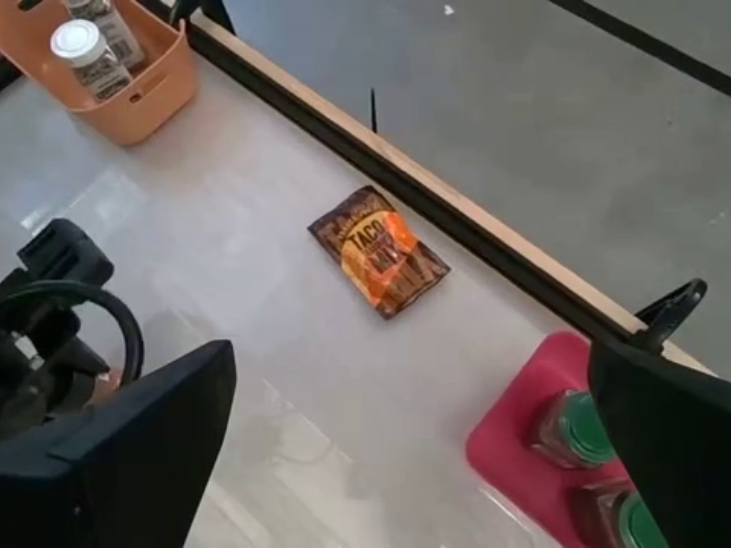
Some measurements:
Prompt: Quick check: width of the brown foil packet? A rough figure will do.
Response: 7 cm

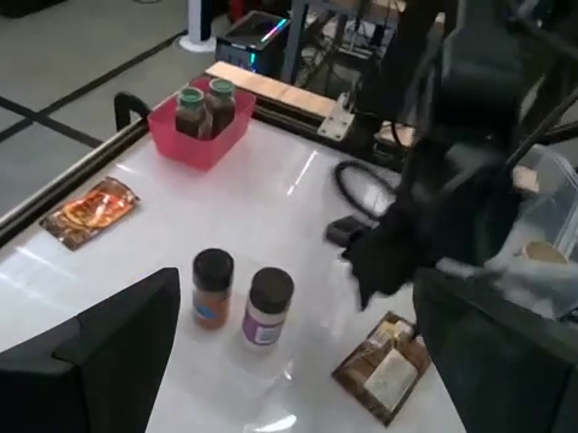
Prompt: Quick check: width of the dark-lidded spice jar at (271, 290)? A rough figure will do.
Response: 4 cm

